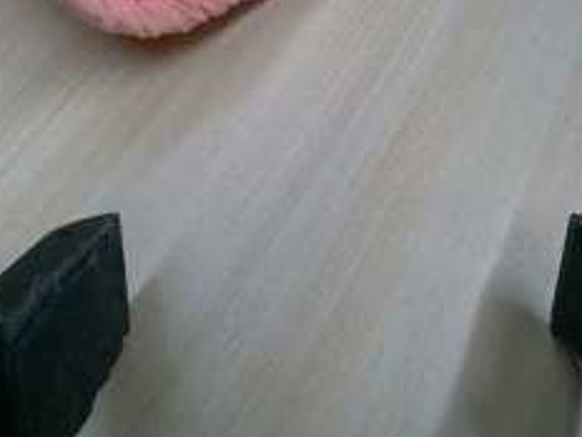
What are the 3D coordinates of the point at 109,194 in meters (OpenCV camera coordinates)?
(-0.039, -0.005, 0.117)

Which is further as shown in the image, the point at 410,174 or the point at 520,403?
the point at 410,174

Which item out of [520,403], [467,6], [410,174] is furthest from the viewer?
[467,6]

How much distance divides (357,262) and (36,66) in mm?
92

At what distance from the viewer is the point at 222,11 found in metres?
0.129

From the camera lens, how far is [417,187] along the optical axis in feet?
0.387

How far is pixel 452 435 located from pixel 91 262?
2.66 inches

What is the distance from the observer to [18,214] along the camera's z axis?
115 millimetres

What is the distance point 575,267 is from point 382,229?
38 mm

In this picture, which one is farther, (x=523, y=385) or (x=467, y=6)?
(x=467, y=6)

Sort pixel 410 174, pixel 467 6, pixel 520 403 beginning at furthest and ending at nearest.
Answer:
pixel 467 6 → pixel 410 174 → pixel 520 403

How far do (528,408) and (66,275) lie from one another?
0.081 m

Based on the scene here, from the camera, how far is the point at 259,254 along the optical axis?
11.1cm

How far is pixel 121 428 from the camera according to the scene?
9.6 centimetres

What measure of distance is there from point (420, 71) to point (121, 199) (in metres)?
0.077

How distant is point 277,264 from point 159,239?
2.5 centimetres

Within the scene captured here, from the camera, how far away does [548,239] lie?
113 mm

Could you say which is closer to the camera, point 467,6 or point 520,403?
point 520,403

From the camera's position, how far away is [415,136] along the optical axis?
124 millimetres

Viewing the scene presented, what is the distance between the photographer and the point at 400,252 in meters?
0.111

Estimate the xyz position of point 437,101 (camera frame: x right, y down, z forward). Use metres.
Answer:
(0.035, -0.028, 0.128)

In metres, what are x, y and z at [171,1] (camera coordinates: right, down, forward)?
(-0.027, -0.049, 0.123)

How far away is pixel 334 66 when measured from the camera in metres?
0.133
